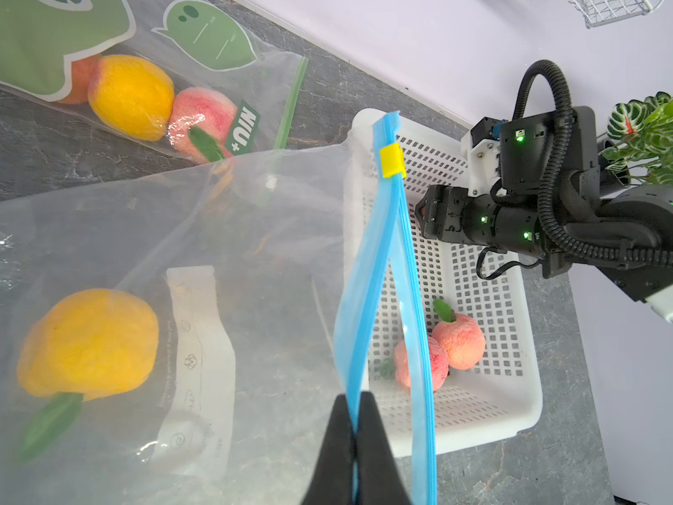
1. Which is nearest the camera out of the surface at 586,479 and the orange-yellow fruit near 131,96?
The orange-yellow fruit near 131,96.
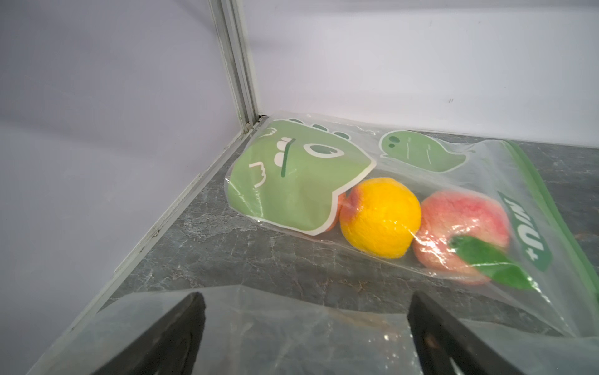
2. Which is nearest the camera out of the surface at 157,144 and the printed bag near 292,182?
The printed bag near 292,182.
